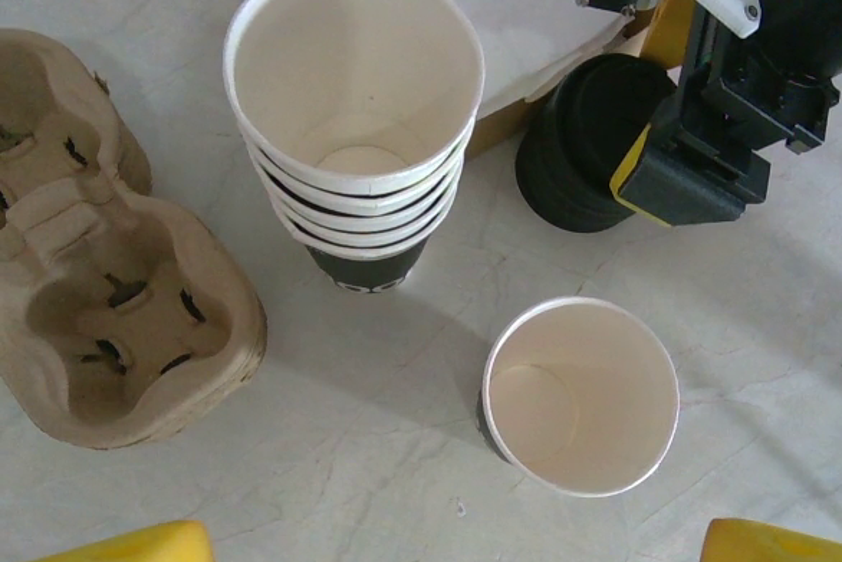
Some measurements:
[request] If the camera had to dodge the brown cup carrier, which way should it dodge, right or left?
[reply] right
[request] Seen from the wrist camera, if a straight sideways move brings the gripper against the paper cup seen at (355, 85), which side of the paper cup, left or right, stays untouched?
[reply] left
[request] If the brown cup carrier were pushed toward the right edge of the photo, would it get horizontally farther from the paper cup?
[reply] no
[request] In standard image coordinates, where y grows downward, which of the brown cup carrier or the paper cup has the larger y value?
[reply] the brown cup carrier
